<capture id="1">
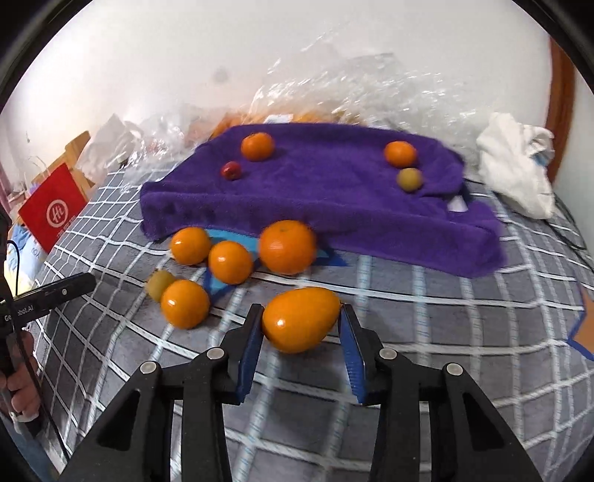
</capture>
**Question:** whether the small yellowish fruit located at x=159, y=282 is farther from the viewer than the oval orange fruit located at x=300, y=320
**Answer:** yes

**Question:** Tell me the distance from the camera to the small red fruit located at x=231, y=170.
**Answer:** 0.249 m from the camera.

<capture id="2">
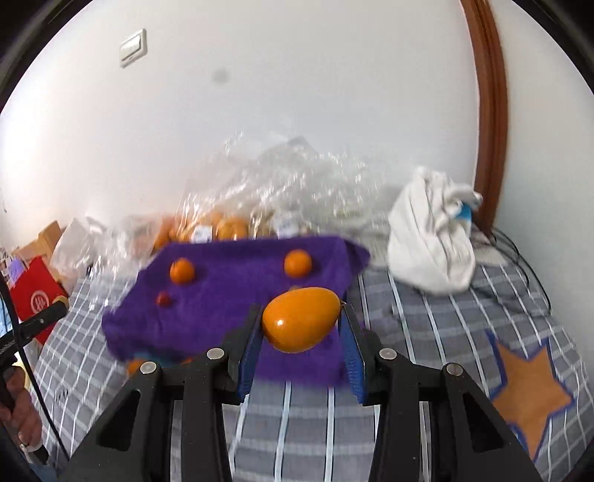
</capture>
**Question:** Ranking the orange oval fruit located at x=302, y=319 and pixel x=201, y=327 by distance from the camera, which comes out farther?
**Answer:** Pixel x=201, y=327 sits farther back.

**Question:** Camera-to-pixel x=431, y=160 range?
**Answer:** Looks like 0.421 m.

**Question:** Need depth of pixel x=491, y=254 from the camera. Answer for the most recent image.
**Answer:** Its depth is about 0.314 m.

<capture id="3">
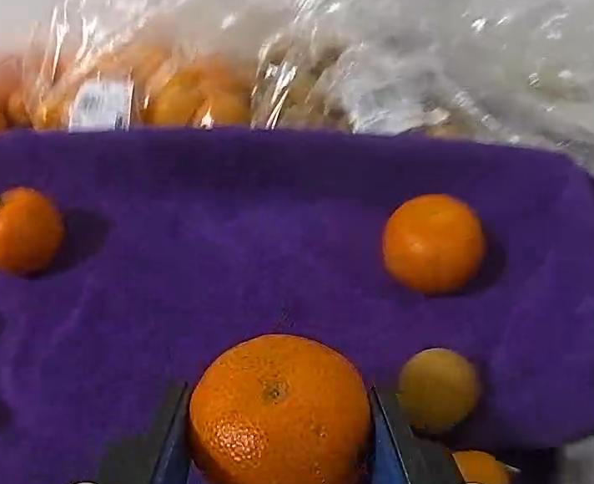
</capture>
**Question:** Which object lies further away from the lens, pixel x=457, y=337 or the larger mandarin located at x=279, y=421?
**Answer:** Pixel x=457, y=337 is more distant.

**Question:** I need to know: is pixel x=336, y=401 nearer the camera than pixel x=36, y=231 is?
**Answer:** yes

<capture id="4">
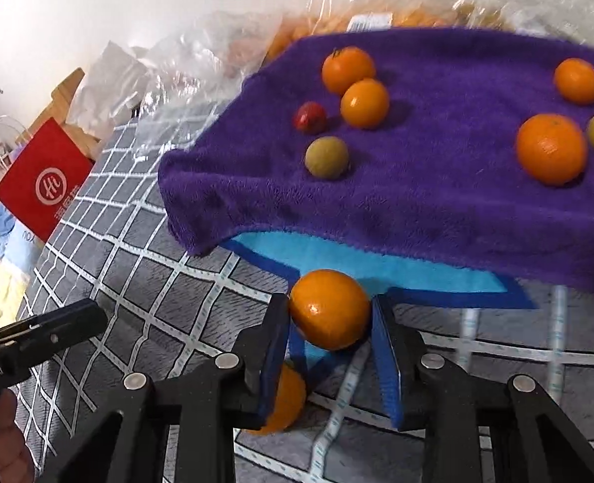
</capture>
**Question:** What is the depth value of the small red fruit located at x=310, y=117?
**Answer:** I'd estimate 0.200 m.

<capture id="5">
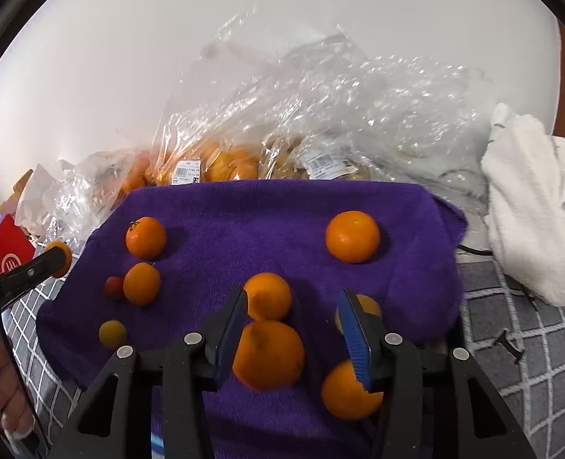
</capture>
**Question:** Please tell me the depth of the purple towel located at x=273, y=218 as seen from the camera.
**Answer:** It's 0.212 m away.

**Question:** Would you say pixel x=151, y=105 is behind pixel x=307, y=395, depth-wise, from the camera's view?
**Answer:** yes

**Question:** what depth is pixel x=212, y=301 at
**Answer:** Somewhere near 0.166 m.

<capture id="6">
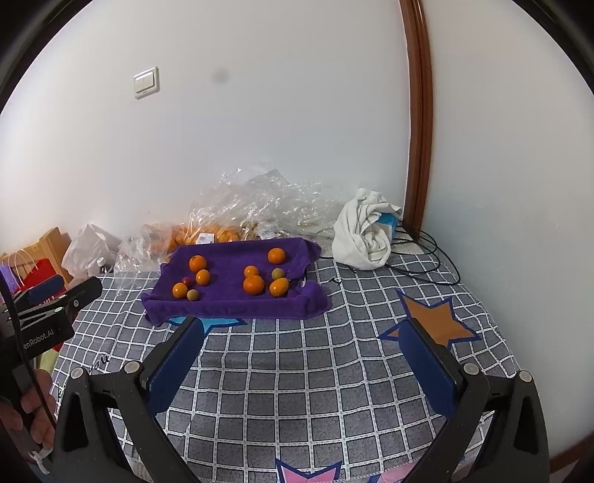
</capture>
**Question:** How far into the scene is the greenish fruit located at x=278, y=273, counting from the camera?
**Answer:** Somewhere near 0.467 m.

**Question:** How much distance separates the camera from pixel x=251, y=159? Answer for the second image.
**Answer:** 0.431 m.

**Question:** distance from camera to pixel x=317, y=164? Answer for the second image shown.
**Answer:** Close to 0.396 m.

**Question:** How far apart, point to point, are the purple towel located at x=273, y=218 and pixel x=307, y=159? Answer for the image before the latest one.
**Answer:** Just about 0.070 m.

